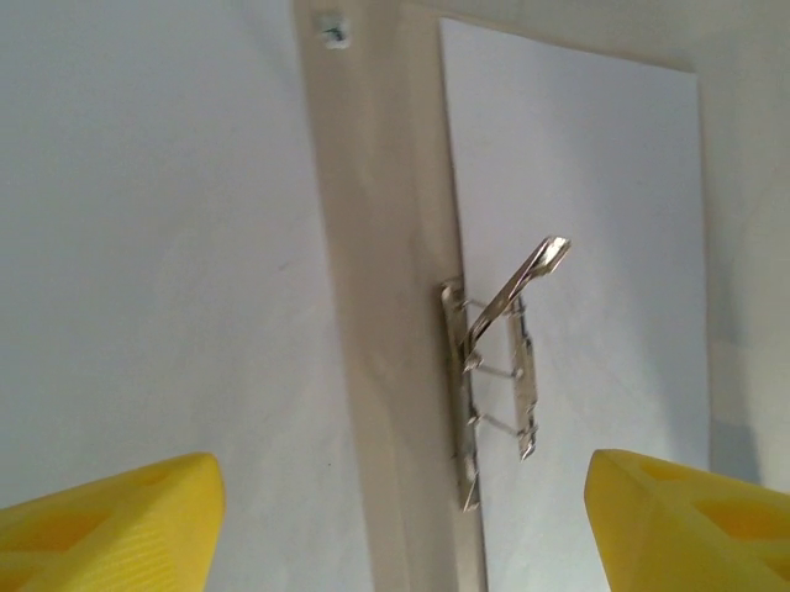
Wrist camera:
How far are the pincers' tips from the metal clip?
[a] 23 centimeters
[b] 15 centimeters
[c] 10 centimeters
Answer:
b
